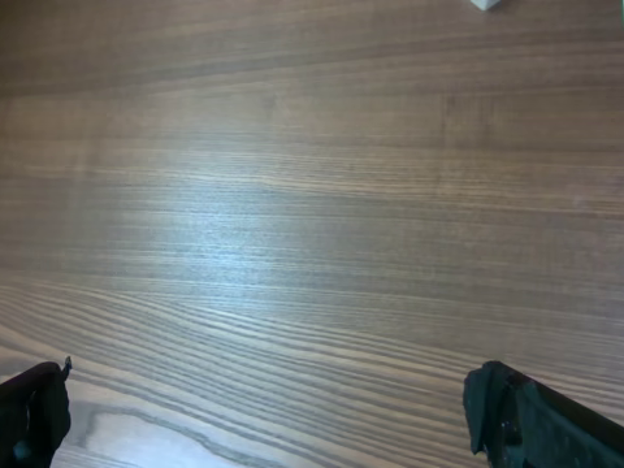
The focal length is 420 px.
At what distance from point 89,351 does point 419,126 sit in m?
0.392

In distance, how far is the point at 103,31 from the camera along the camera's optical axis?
506 mm

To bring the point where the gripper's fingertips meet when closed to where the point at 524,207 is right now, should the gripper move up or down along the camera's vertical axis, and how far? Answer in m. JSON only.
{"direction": "up", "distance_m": 0.056}

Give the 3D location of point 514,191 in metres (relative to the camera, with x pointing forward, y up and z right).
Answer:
(0.368, 0.035, 0.168)

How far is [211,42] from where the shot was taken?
18.40 inches

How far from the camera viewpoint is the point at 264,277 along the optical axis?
0.392 meters

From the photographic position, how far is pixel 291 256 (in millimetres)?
392

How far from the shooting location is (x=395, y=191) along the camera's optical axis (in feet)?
1.269

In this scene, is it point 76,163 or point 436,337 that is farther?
point 76,163

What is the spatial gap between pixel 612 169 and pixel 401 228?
170mm

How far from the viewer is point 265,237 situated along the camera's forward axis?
0.401 metres

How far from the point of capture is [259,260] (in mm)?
397

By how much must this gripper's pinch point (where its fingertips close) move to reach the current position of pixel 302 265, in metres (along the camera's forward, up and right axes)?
(0.293, 0.005, 0.000)

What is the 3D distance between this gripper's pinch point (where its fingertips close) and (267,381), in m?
0.294

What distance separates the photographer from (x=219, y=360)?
38.3cm

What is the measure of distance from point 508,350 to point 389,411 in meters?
0.105

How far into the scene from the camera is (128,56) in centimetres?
48.7

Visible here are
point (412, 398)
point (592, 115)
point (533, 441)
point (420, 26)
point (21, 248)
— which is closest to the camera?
point (533, 441)

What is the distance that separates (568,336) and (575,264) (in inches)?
2.19

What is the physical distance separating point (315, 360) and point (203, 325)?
111 mm

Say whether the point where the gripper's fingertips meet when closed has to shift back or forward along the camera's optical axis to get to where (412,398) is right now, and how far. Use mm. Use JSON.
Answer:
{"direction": "forward", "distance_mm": 252}

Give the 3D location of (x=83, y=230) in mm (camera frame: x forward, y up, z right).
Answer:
(444, 4, -252)

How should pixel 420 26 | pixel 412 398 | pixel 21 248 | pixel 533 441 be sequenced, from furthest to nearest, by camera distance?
pixel 21 248 → pixel 420 26 → pixel 412 398 → pixel 533 441

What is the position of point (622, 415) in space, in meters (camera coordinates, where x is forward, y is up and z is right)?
(0.319, -0.129, 0.220)

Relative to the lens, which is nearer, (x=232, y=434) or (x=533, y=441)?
(x=533, y=441)

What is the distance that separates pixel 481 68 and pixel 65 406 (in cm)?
41.8
